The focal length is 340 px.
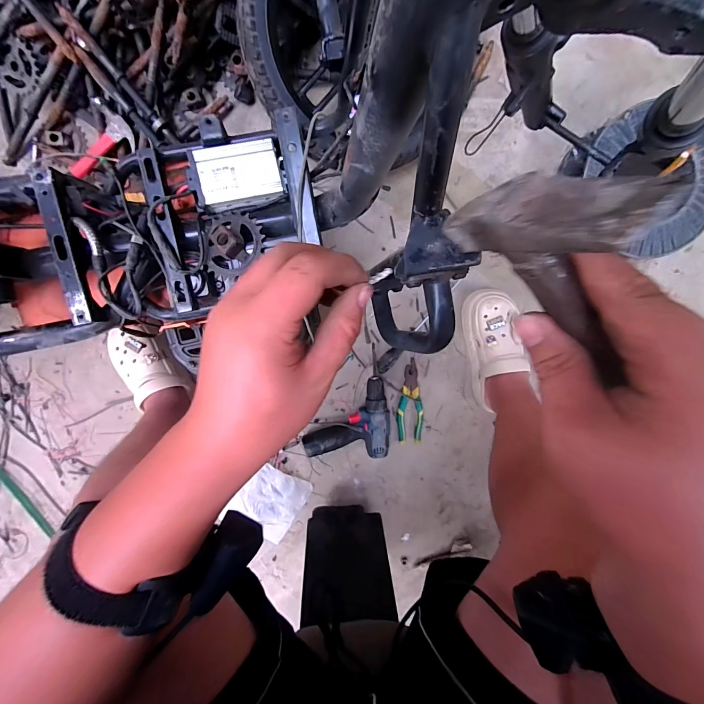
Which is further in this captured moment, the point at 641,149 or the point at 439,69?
the point at 641,149

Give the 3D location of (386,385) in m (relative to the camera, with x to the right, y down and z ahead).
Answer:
(0.079, 0.076, 0.792)

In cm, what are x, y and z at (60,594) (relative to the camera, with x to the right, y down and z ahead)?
(-15.9, 13.2, 18.8)

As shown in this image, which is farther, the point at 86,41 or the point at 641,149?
the point at 86,41

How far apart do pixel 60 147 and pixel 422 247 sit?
823mm

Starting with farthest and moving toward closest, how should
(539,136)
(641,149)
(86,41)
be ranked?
(539,136)
(86,41)
(641,149)

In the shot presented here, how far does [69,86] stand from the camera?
62.9 cm

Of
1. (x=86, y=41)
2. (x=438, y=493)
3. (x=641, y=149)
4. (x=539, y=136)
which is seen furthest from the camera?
(x=438, y=493)

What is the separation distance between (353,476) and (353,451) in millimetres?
66

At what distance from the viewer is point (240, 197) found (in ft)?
1.43

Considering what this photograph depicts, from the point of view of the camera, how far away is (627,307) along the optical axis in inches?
5.07

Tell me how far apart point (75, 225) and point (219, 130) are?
219 mm

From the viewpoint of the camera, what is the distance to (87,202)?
429 millimetres

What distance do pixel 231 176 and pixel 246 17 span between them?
0.29 m

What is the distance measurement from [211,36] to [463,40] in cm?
69.9

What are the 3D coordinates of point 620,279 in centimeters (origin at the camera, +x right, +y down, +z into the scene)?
(10.3, -2.8, 13.2)

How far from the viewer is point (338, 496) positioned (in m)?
0.84

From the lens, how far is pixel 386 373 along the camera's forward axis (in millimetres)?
785

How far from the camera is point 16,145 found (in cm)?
66.0

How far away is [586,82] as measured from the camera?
0.72 m

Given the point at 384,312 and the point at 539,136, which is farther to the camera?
the point at 539,136

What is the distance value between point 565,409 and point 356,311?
11.2 centimetres

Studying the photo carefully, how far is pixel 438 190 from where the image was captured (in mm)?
201
